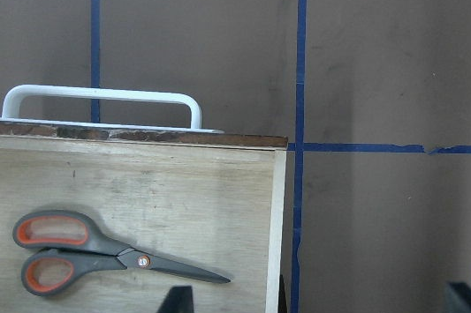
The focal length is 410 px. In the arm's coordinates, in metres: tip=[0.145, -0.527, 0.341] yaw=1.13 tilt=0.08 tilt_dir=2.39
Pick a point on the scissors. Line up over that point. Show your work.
Scissors: pixel (77, 249)
Going straight down, the gripper lands at: (288, 184)
Offset right in the picture ≈ -0.197 m
Offset up in the picture ≈ -0.041 m
Picture right, in the arm's axes = (cos(yaw), sin(yaw)) = (cos(1.13), sin(1.13)) = (0.427, 0.904)
Picture up, in the arm's axes = (-sin(yaw), cos(yaw)) = (-0.904, 0.427)
Move = offset right × picture right + offset up × picture up = -0.197 × (0.427, 0.904) + (-0.041) × (-0.904, 0.427) = (-0.047, -0.196) m
Goal = tip + move = (0.145, -0.527) + (-0.047, -0.196) = (0.098, -0.723) m
Distance to move = √((-0.047)² + (-0.196)²) = 0.202 m
Lined up before moving (within 0.02 m)? 0.202 ≥ 0.02, so no
